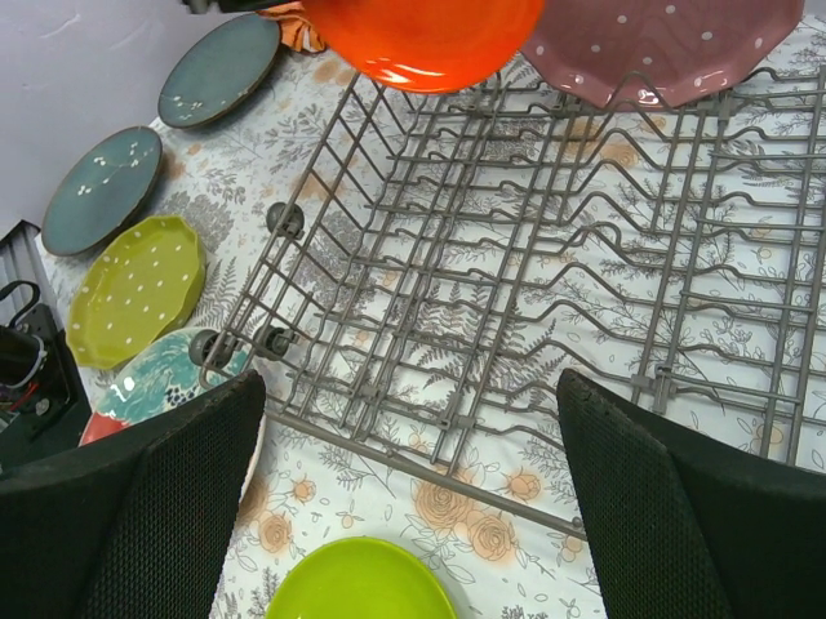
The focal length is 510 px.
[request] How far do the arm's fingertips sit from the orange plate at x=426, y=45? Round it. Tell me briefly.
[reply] approx 24 centimetres
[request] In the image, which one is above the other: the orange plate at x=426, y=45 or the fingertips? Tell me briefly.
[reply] In the image, the orange plate at x=426, y=45 is above the fingertips.
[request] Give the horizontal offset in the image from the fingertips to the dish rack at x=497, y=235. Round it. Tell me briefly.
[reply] I'd say 7 centimetres right.
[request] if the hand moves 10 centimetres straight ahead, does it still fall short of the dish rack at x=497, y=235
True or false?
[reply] True
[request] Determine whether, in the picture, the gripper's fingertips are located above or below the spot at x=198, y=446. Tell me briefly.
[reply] The gripper's fingertips appear above the spot at x=198, y=446 in the picture.
